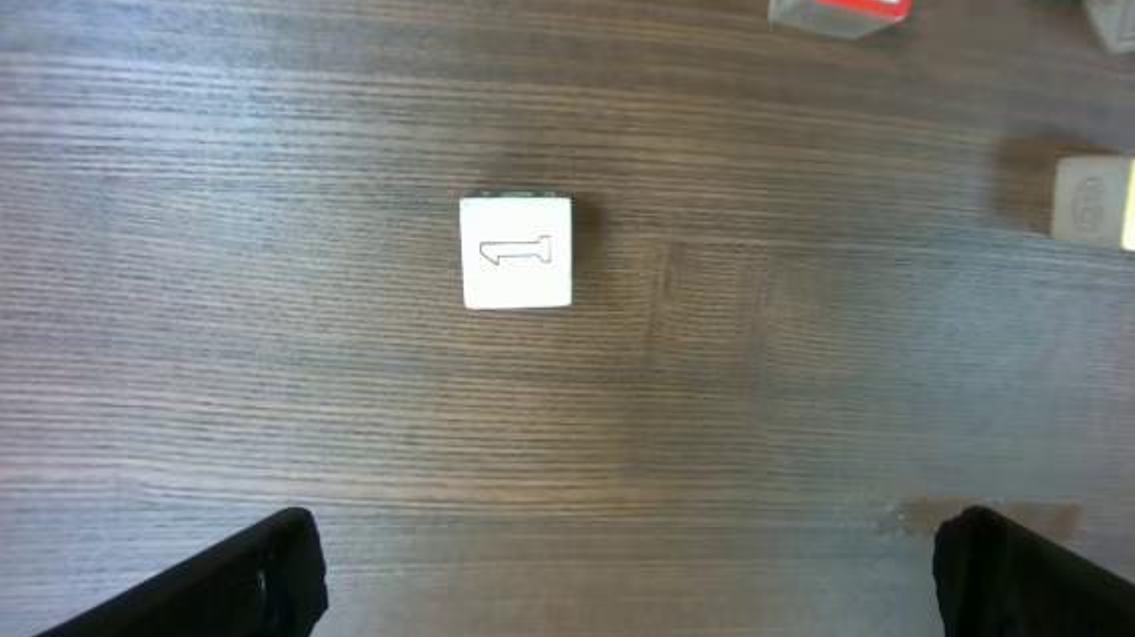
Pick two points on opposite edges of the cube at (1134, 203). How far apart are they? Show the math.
Physical size ≈ 2.9 cm
Edge pixels: (1134, 158), (1134, 250)
Size in pixels = 250 − 158 = 92 px
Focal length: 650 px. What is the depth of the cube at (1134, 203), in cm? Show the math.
Depth = focal length × physical size / size in pixels = 650 × 2.9 / 92 = 20.5 cm
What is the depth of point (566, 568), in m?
0.234
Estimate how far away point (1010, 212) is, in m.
0.230
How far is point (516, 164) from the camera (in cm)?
20.1
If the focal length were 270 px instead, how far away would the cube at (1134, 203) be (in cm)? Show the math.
Depth = focal length × physical size / size in pixels = 270 × 2.9 / 92 = 8.5 cm
